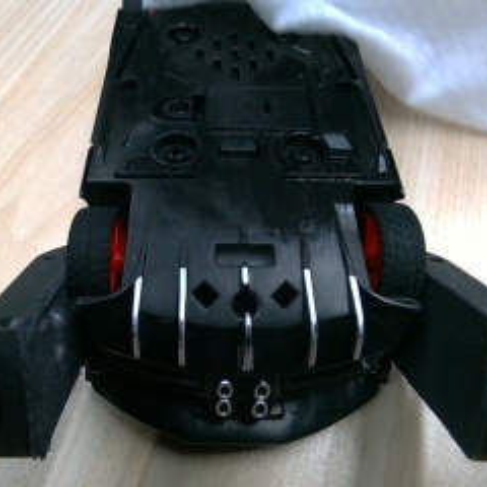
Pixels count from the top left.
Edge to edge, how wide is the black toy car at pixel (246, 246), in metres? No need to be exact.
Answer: 0.06 metres
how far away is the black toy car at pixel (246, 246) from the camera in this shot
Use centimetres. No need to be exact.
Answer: 8 centimetres
